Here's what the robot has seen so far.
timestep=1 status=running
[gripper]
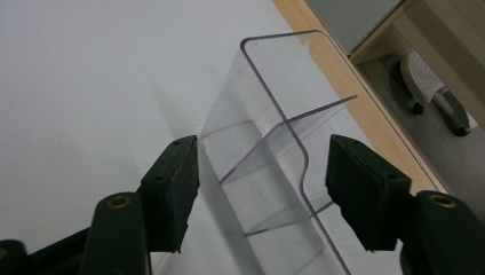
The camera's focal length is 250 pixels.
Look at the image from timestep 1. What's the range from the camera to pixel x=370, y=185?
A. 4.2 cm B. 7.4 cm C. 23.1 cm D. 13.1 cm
B

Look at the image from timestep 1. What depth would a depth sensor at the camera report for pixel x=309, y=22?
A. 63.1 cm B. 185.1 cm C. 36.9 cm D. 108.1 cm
C

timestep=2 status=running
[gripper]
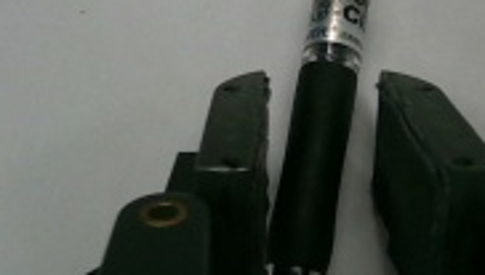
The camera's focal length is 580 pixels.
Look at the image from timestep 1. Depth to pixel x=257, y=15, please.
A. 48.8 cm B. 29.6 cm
B

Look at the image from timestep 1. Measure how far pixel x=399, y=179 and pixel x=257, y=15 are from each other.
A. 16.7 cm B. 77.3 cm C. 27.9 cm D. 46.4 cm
C

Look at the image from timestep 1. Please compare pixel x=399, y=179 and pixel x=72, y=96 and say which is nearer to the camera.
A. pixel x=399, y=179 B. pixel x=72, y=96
A

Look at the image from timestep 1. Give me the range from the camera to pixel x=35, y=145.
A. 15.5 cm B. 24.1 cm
A

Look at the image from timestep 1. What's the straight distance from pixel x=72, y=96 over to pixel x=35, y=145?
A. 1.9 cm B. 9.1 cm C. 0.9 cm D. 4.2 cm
D

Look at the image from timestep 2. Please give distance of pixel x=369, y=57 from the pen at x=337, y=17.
1.2 cm

